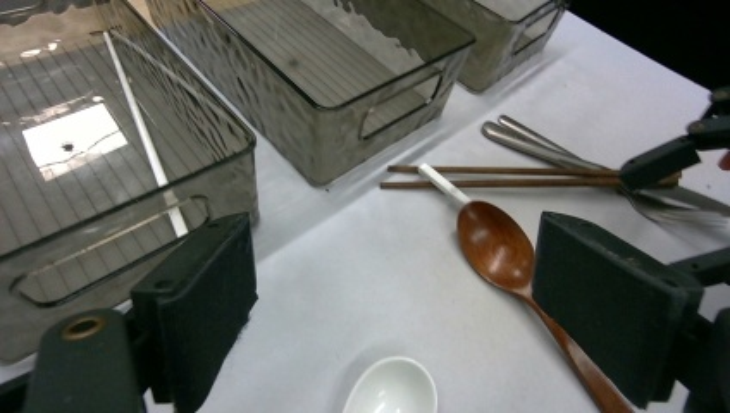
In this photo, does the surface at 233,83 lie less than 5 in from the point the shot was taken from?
No
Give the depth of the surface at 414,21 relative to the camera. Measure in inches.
12.5 in
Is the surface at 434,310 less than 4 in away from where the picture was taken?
No
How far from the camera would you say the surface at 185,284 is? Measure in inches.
2.6 in
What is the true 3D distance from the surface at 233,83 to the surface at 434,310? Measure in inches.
8.7 in
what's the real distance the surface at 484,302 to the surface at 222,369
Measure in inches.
6.4 in
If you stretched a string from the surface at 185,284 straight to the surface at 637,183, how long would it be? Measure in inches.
11.0 in
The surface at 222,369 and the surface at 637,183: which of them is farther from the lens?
The surface at 637,183
